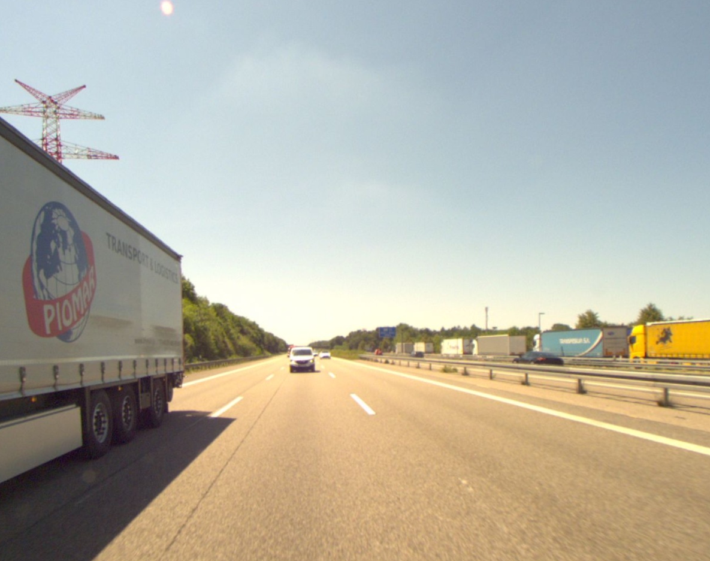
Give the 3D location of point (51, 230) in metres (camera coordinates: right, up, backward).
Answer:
(-3.73, 0.61, -6.49)

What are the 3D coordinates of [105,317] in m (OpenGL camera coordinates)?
(-3.86, -0.56, -8.03)

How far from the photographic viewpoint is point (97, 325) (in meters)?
7.66

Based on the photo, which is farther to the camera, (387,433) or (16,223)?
(387,433)

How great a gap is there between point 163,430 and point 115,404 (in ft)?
9.16

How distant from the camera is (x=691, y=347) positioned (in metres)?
43.9

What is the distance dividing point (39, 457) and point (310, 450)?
418 centimetres

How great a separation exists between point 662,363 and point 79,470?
145ft

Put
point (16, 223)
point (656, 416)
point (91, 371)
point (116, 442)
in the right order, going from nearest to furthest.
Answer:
point (16, 223) < point (91, 371) < point (116, 442) < point (656, 416)

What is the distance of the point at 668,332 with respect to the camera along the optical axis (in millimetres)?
46639

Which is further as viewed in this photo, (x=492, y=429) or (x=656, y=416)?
(x=656, y=416)

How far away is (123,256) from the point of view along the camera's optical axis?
925 centimetres

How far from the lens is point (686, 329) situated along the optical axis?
146ft

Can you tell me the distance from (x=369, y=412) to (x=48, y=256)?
8.94 metres

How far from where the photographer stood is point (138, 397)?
9616mm

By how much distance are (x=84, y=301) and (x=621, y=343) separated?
58197 millimetres

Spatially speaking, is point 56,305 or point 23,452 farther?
point 56,305

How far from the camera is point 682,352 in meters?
44.7

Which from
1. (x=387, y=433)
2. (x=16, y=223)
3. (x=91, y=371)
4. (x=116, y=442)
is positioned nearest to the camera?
(x=16, y=223)

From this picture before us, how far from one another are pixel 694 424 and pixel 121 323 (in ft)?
35.1

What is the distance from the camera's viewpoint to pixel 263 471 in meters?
7.18

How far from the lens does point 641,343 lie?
164ft

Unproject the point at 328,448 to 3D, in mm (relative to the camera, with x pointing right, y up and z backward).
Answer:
(-464, -2773, -8754)
